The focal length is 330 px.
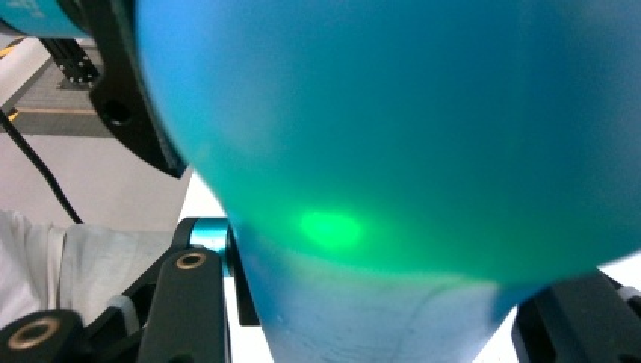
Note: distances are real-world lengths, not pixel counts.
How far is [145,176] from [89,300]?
35.34 inches

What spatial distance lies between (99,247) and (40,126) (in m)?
1.31

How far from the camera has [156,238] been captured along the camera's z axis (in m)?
0.40

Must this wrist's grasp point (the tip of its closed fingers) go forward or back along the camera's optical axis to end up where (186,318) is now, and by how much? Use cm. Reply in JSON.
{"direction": "back", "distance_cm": 5.7}

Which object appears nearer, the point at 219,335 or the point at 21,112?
the point at 219,335

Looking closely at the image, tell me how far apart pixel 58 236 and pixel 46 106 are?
4.517 feet

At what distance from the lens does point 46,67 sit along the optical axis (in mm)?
1549

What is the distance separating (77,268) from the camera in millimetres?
360

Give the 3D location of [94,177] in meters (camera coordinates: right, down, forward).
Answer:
(-0.797, -0.012, 1.153)

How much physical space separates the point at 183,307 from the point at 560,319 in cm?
6.7

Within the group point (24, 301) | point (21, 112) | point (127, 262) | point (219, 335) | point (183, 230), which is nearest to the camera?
point (219, 335)

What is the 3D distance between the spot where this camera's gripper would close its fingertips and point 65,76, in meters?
1.82

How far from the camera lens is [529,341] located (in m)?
0.07

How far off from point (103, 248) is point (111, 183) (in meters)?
0.89

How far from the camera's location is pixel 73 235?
1.263ft

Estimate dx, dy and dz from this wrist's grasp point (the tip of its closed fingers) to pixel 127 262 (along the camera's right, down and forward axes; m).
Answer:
(-0.230, 0.087, 0.263)

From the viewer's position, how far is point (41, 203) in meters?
1.06

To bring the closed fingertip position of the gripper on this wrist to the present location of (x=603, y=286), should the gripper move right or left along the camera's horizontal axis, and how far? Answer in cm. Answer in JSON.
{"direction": "right", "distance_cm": 4.8}

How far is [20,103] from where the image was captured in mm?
1390

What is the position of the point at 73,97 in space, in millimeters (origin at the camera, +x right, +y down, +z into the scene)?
(-1070, -362, 1413)

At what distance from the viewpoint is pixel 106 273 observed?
366 millimetres

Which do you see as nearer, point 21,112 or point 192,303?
point 192,303

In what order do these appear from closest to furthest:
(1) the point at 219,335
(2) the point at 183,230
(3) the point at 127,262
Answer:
(1) the point at 219,335 → (2) the point at 183,230 → (3) the point at 127,262

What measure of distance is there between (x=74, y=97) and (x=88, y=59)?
7.44 inches

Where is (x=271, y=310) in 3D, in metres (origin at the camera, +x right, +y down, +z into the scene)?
(-0.011, 0.031, 0.077)

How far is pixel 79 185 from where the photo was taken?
1136 millimetres

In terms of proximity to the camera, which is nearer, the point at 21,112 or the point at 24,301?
the point at 24,301
